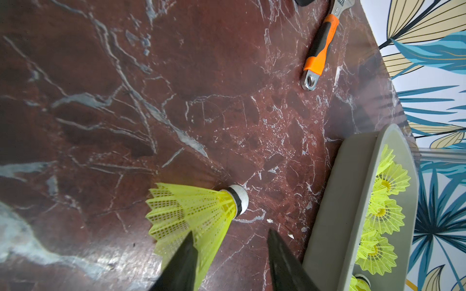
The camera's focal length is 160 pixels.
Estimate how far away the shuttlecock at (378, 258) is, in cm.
26.8
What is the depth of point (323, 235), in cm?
21.8
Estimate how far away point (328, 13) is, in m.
0.24
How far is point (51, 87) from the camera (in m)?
0.10
